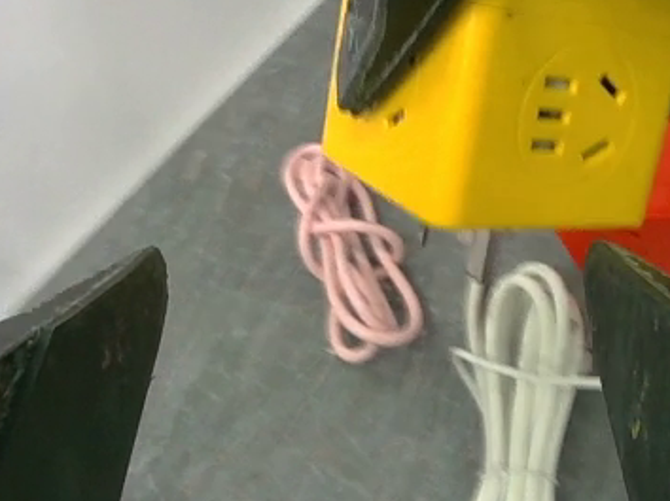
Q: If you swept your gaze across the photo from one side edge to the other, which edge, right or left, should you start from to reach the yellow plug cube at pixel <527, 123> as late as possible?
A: left
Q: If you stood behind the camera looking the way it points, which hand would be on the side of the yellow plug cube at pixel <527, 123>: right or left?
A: right
